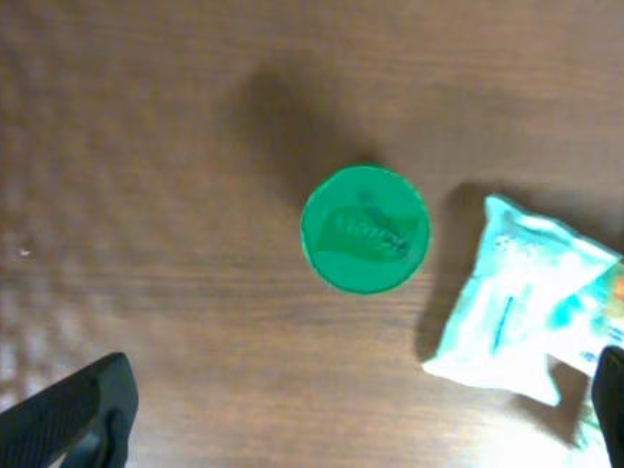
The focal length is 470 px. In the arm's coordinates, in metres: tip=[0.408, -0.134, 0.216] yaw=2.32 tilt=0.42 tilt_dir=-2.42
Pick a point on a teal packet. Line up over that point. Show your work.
Teal packet: pixel (540, 261)
Going straight down, the gripper lands at: (363, 270)
Offset right in the picture: about 0.105 m
Offset up in the picture: about 0.000 m
Picture right, in the arm's axes = (cos(yaw), sin(yaw)) = (cos(2.32), sin(2.32)) = (-0.681, 0.732)
Picture up, in the arm's axes = (-sin(yaw), cos(yaw)) = (-0.732, -0.681)
Move = offset right * picture right + offset up * picture up = 0.105 * (-0.681, 0.732) + 0.000 * (-0.732, -0.681) = (-0.072, 0.077) m
Goal = tip + move = (0.408, -0.134) + (-0.072, 0.077) = (0.336, -0.057) m
Length of the move = sqrt((-0.072)^2 + 0.077^2) = 0.105 m
Lined up to begin with (within 0.02 m)? 0.105 >= 0.02, so no
